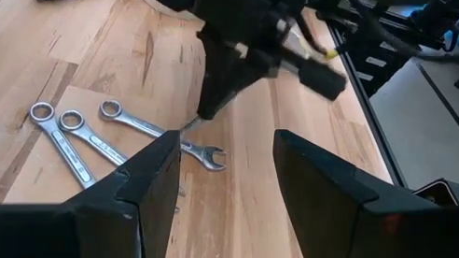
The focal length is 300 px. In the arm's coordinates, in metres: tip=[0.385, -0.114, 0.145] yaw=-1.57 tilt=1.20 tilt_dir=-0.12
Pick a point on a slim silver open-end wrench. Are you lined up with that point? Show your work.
Slim silver open-end wrench: at (43, 119)
Spot straight below the gripper: below the image
Offset right in the image ~ -0.110 m
Offset up in the image ~ 0.106 m
Image right, in the arm's axes = (cos(yaw), sin(yaw)) = (cos(-1.57), sin(-1.57)) = (0.001, -1.000)
Image up, in the arm's axes = (-sin(yaw), cos(yaw)) = (1.000, 0.001)
Move = offset right * image right + offset up * image up = -0.110 * (0.001, -1.000) + 0.106 * (1.000, 0.001) = (0.106, 0.110) m
Target = tip + move = (0.385, -0.114) + (0.106, 0.110) = (0.491, -0.004) m
Distance to move = sqrt(0.106**2 + 0.110**2) = 0.153 m
Lined up (within 0.02 m)? 0.153 >= 0.02, so no
